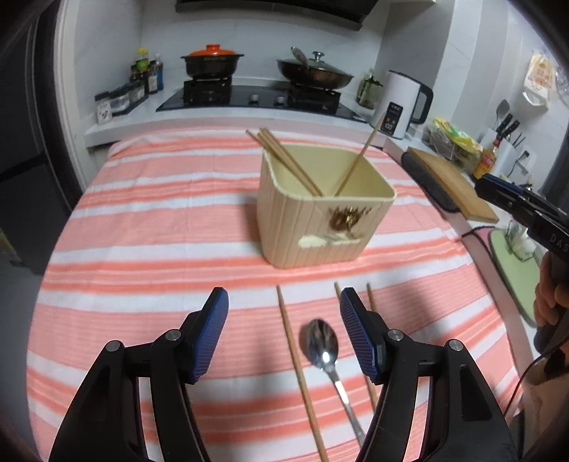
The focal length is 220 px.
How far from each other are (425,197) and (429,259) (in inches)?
9.38

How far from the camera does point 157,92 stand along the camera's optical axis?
737mm

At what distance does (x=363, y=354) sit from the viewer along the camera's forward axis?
76 millimetres

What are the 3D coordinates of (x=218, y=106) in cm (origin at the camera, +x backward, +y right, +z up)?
(-59.2, -20.5, 41.1)

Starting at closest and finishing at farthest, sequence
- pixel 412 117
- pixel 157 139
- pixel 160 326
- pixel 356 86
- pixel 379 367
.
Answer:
pixel 379 367 → pixel 160 326 → pixel 157 139 → pixel 412 117 → pixel 356 86

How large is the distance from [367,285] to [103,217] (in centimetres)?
46.4

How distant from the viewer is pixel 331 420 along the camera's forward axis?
17.1cm

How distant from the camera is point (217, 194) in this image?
37.9cm

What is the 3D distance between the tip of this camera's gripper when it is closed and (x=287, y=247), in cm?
13.9

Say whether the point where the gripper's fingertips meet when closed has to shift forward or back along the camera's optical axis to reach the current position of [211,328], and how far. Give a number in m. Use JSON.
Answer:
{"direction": "back", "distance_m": 0.045}

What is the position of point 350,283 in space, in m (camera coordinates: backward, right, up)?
(-0.298, 0.096, -0.069)

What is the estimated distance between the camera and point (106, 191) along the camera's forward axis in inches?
13.67

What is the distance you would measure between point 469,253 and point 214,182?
587 mm

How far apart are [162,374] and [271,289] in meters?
0.227

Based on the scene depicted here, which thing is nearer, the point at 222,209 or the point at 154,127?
the point at 222,209

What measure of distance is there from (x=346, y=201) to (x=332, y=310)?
14.0cm

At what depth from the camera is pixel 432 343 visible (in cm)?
24.3

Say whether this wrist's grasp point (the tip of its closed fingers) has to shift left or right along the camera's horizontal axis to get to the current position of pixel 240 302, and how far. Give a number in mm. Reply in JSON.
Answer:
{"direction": "left", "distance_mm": 51}

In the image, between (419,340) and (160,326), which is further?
(419,340)

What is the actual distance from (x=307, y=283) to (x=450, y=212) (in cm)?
42.1

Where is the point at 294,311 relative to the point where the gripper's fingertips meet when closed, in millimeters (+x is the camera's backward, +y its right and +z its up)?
(-130, 15, -59)

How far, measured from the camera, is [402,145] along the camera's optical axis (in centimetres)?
62.0

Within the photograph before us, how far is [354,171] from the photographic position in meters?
0.325

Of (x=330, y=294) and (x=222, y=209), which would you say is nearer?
(x=330, y=294)

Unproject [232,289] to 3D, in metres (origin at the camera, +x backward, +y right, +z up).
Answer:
(-0.267, -0.064, -0.069)

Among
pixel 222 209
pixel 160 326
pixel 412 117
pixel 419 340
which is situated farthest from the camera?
pixel 412 117

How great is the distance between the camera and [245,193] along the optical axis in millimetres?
392
